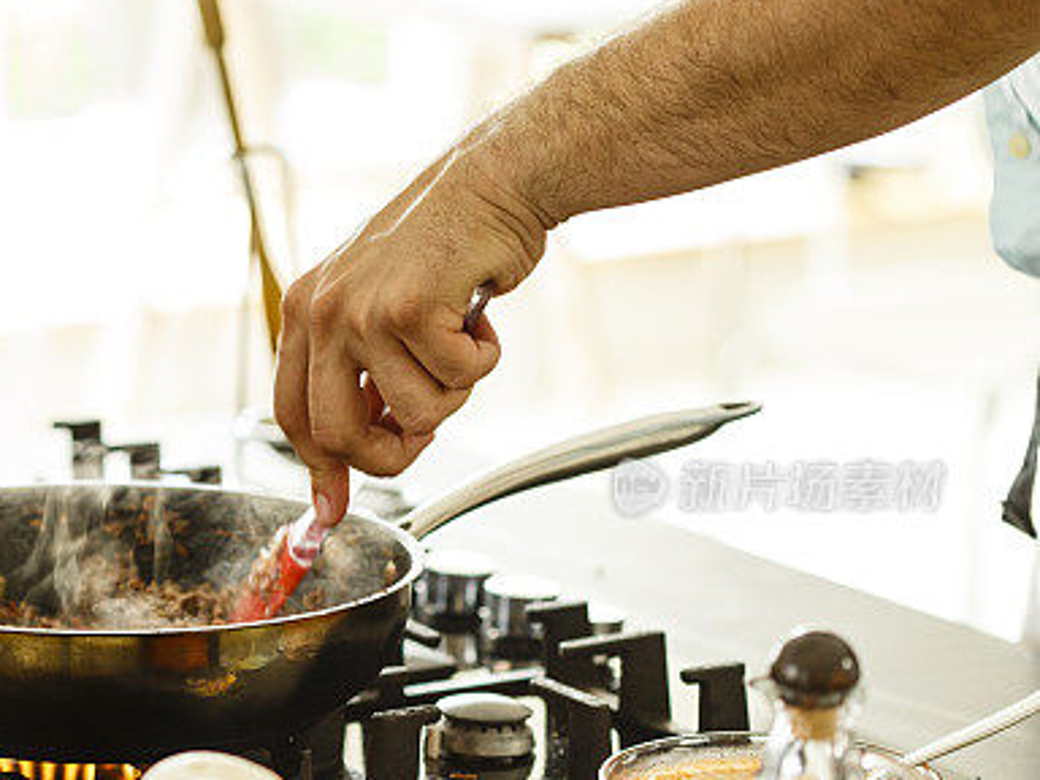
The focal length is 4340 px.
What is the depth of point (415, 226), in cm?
212.3
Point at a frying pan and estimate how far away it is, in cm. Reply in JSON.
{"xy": [128, 662], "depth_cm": 190.6}
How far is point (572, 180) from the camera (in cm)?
211.1
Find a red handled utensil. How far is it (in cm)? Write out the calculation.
Pixel: (307, 532)
Endpoints: (242, 618), (491, 283)
Apparent size = sqrt((491 - 242)**2 + (618 - 283)**2) = 417 px
Actual size ~ 20.6 cm
Distance = focal length * actual size / apparent size = 4340 * 20.6 / 417 = 214.4 cm
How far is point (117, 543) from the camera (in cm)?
223.0
